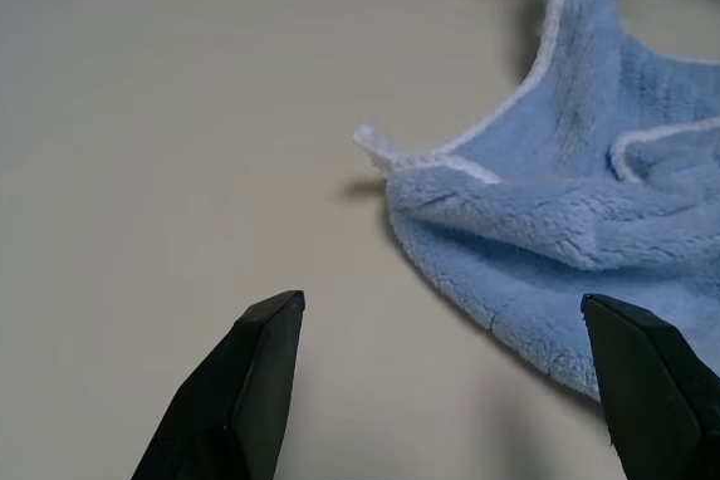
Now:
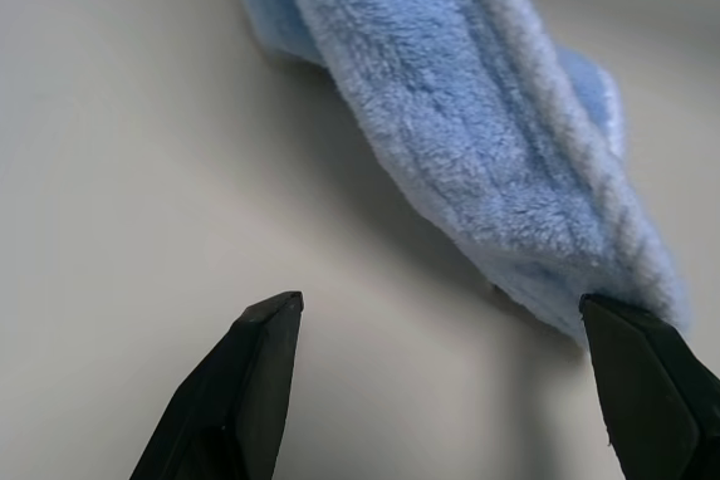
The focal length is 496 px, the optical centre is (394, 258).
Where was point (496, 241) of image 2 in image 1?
moved
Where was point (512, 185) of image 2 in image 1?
moved
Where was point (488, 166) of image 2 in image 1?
moved
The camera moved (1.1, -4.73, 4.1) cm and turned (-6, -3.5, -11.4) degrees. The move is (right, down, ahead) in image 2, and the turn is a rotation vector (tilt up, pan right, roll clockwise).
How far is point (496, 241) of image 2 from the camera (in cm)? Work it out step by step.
Match in image 1: it moved, so can't triangulate
Depth by eye ~ 12.3 cm
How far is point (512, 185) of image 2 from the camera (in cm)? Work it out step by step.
Match in image 1: it moved, so can't triangulate
Depth by eye ~ 11.6 cm
